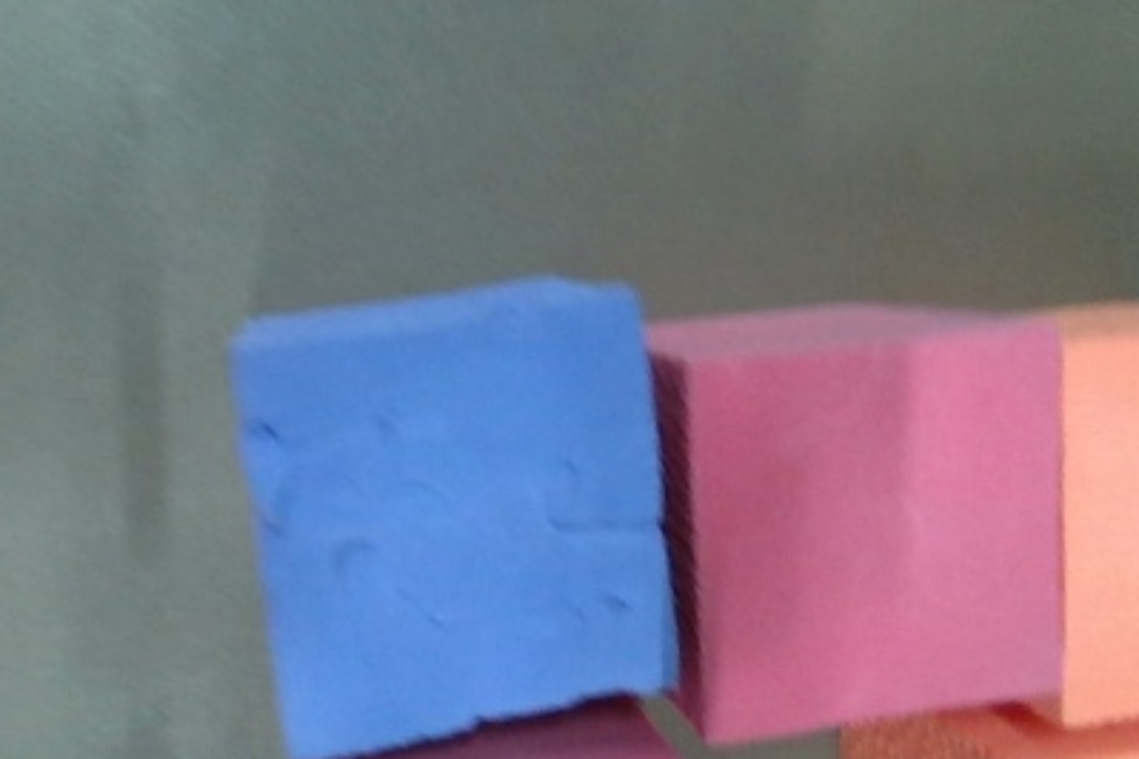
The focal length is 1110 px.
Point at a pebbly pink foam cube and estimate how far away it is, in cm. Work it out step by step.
Pixel: (863, 457)
Edges: (670, 533), (1057, 502)
Span in pixels = sqrt((1057 - 670)^2 + (533 - 502)^2) = 388 px
Real span: about 5.9 cm
Depth = focal length * real span / span in pixels = 1110 * 5.9 / 388 = 16.9 cm
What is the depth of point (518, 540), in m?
0.154
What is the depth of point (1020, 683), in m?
0.167
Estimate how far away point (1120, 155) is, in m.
0.228
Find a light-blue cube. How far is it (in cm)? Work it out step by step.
Pixel: (449, 449)
Edges: (257, 544), (661, 486)
Span in pixels = sqrt((661 - 257)^2 + (544 - 486)^2) = 408 px
Real span: about 5.7 cm
Depth = focal length * real span / span in pixels = 1110 * 5.7 / 408 = 15.5 cm
